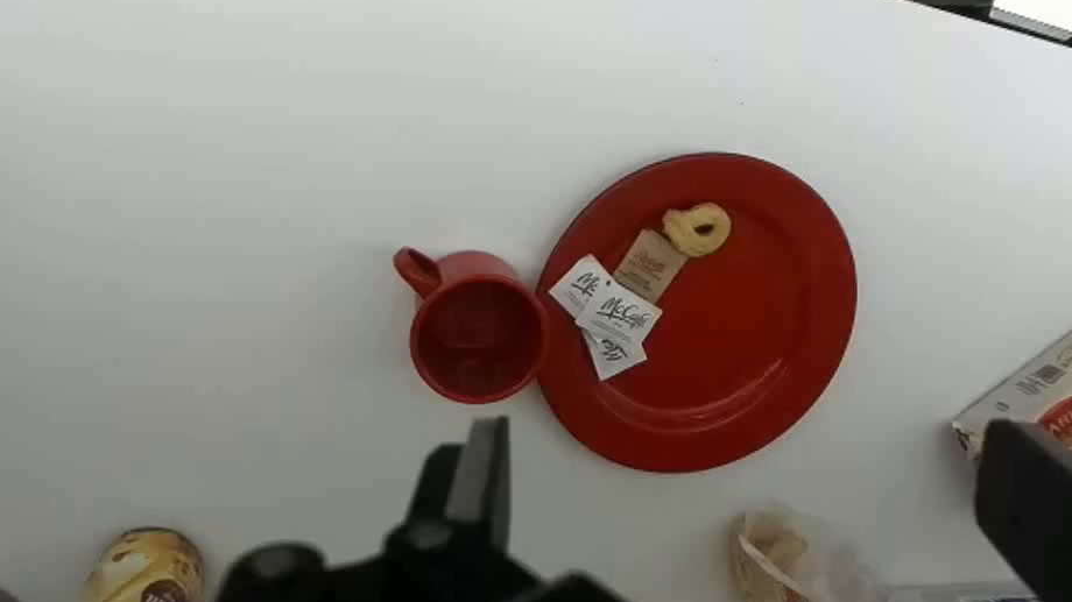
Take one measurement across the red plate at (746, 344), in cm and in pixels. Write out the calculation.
True size ≈ 25.0 cm
Edges: (696, 154), (696, 469)
Apparent size = 469 − 154 = 315 px
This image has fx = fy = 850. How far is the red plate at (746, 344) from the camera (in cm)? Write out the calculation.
Distance = focal length × true size ÷ apparent size = 850 × 25.0 ÷ 315 = 67.5 cm
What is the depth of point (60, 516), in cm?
62.4
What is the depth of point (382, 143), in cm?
57.1
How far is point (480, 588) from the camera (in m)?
0.104
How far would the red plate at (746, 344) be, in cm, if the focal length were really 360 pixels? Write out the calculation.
Distance = focal length × true size ÷ apparent size = 360 × 25.0 ÷ 315 = 28.6 cm
